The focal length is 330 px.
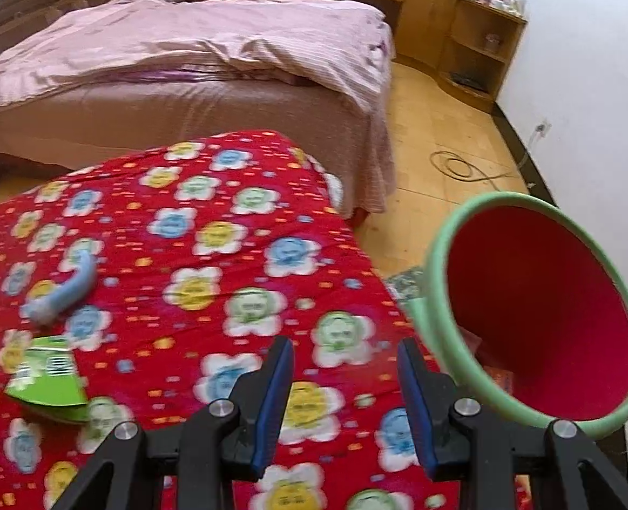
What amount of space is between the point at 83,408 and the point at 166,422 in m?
0.059

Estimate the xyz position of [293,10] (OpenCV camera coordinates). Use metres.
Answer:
(-0.138, -1.212, 1.324)

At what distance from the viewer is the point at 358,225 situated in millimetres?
996

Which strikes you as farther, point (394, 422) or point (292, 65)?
point (292, 65)

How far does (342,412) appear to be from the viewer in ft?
0.560

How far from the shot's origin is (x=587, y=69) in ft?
3.007

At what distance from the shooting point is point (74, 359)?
172mm

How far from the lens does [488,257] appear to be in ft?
1.107

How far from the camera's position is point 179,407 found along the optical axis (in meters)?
0.165

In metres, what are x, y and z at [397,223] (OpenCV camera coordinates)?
(0.290, -0.111, 1.137)

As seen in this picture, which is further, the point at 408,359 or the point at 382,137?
the point at 382,137

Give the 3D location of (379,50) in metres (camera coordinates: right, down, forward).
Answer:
(0.214, -0.726, 0.997)

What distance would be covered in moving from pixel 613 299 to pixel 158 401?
41.8 centimetres

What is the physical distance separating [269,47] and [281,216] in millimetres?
639

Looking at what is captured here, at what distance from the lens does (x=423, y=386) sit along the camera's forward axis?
85mm

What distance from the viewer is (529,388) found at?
0.351 m

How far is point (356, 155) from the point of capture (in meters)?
0.805

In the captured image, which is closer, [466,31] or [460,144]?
[460,144]

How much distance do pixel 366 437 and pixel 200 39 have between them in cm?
99.2

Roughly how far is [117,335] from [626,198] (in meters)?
1.291

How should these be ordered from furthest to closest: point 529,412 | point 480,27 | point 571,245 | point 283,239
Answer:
point 480,27
point 571,245
point 283,239
point 529,412

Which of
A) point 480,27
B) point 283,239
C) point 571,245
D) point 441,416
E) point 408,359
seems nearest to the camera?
point 441,416

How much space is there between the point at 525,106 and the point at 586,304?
179.7cm
